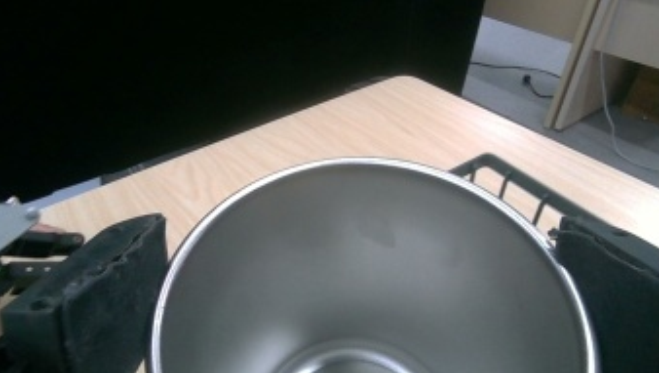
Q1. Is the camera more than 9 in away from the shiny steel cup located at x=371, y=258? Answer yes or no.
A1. no

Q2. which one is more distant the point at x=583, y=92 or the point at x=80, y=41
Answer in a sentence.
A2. Between the point at x=583, y=92 and the point at x=80, y=41, the one lying at greater depth is the point at x=583, y=92.

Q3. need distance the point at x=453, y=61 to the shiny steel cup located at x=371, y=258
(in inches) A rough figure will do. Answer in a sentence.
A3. The vector from the point at x=453, y=61 to the shiny steel cup located at x=371, y=258 has a length of 57 in.

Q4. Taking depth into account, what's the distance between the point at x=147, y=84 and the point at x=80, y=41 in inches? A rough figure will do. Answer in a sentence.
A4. The actual distance between the point at x=147, y=84 and the point at x=80, y=41 is close to 6 in.

